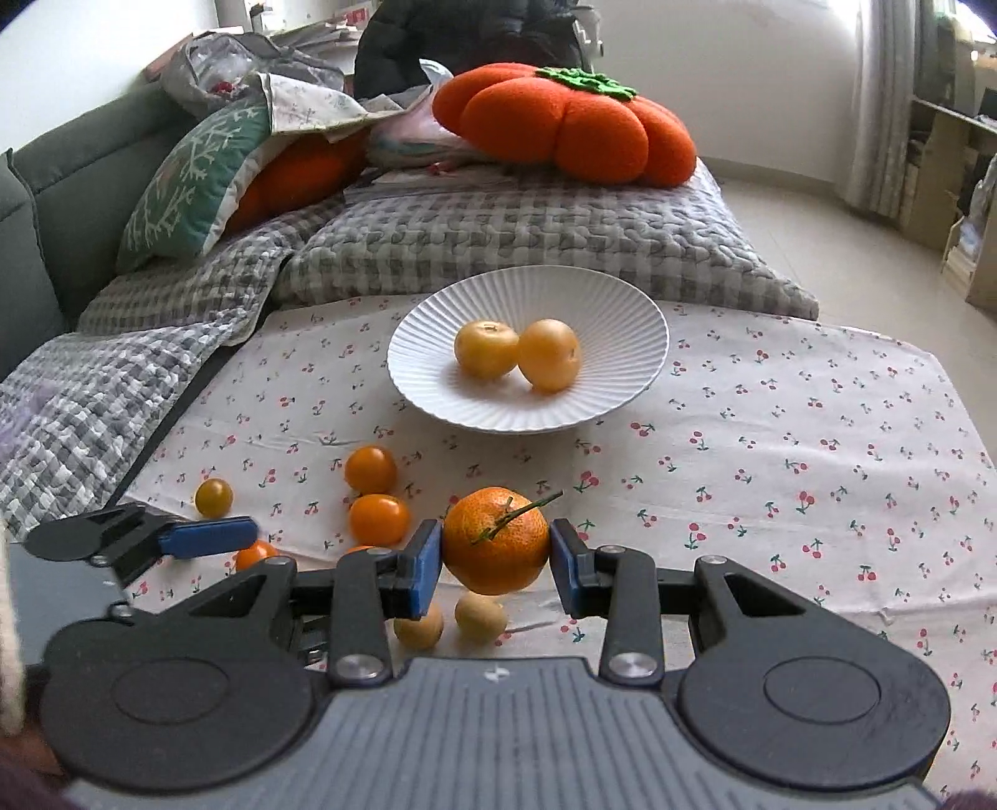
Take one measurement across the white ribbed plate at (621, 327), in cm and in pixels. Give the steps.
Actual size ≈ 20.7 cm
Opposite edges: (388, 361), (668, 338)
Apparent size = √((668 − 388)² + (361 − 338)²) = 281 px
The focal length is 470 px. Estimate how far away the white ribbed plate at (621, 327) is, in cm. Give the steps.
Distance from the camera = focal length × actual size ÷ apparent size = 470 × 20.7 ÷ 281 = 34.6 cm
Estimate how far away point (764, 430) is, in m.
0.304
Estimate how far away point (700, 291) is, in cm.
41.0
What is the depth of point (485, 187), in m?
0.537
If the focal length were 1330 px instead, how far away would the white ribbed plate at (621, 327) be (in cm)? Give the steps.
Distance from the camera = focal length × actual size ÷ apparent size = 1330 × 20.7 ÷ 281 = 98.0 cm
